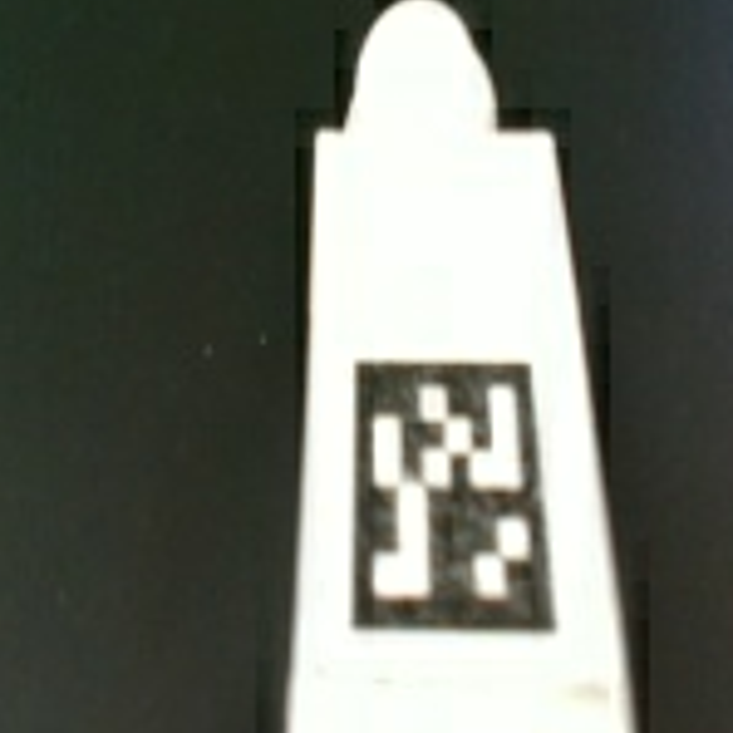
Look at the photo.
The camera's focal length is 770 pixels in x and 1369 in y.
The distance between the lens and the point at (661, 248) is 14 centimeters.
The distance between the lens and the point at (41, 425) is 12 centimeters.
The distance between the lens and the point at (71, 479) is 12 centimeters.
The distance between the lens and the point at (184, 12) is 17 centimeters.
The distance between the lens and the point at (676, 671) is 11 centimeters.
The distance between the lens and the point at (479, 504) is 8 centimeters.
